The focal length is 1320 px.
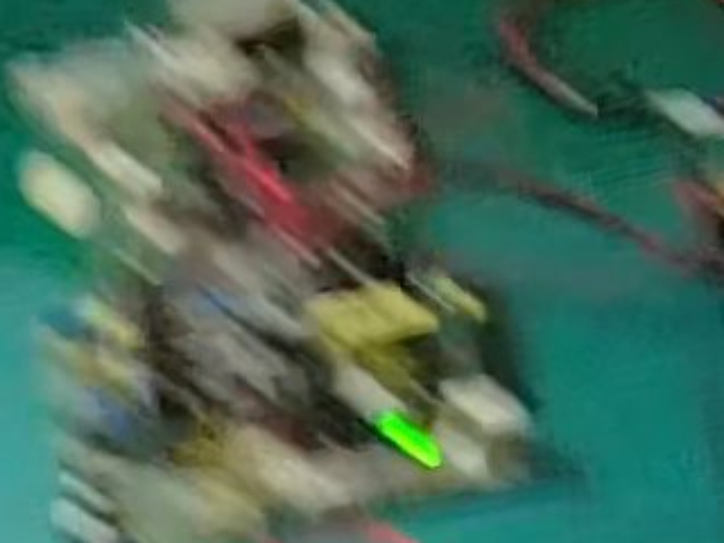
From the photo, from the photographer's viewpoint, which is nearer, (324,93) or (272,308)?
(272,308)

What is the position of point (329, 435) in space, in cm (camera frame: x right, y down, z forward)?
(-0.9, 4.6, 37.5)

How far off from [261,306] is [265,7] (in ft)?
0.398

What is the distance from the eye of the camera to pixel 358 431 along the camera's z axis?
0.374 m

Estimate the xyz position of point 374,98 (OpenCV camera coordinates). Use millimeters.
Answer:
(4, -59, 448)

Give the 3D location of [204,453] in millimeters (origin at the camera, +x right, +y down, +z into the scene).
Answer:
(-44, 50, 372)

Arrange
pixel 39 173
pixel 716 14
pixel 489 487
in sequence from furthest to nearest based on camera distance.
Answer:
pixel 716 14 → pixel 39 173 → pixel 489 487

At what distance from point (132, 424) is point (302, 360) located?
0.166ft

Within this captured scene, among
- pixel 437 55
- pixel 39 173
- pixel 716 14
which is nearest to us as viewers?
pixel 39 173

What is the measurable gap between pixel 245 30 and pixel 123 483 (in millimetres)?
168

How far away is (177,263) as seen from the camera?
41.6 centimetres

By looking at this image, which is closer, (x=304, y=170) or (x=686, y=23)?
(x=304, y=170)

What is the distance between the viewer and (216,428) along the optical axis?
374mm

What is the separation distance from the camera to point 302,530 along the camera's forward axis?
0.367m

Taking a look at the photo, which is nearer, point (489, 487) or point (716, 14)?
point (489, 487)

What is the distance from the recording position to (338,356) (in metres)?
0.368

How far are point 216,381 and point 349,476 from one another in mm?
46

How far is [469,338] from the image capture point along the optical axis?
0.377 meters

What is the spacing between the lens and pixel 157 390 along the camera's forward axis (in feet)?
1.228

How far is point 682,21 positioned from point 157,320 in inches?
9.25

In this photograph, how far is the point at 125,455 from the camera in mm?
370

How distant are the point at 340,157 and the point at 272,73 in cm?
3.9

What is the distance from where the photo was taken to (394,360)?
36.9 centimetres
